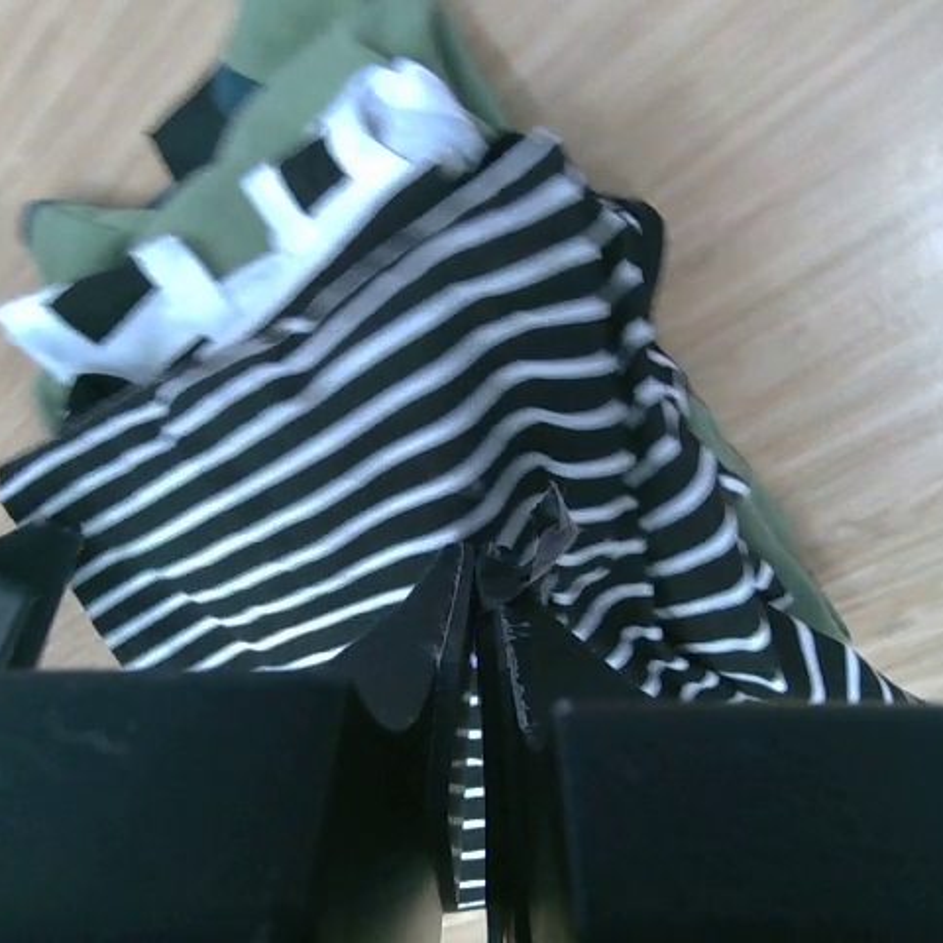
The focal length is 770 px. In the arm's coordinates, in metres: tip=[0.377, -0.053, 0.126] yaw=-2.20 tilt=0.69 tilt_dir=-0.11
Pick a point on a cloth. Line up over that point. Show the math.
Cloth: pixel (128, 319)
Where the gripper would land: (539, 501)
Offset right in the image ≈ -0.131 m
Offset up in the image ≈ 0.037 m
Image right, in the arm's axes = (cos(yaw), sin(yaw)) = (cos(-2.20), sin(-2.20)) = (-0.589, -0.808)
Image up, in the arm's axes = (-sin(yaw), cos(yaw)) = (0.808, -0.589)
Move = offset right · image right + offset up · image up = -0.131 · (-0.589, -0.808) + 0.037 · (0.808, -0.589) = (0.107, 0.084) m
Target = tip + move = (0.377, -0.053) + (0.107, 0.084) = (0.484, 0.031) m
Distance to move = √(0.107² + 0.084²) = 0.136 m
Lined up before moving (within 0.02 m)? 0.136 ≥ 0.02, so no
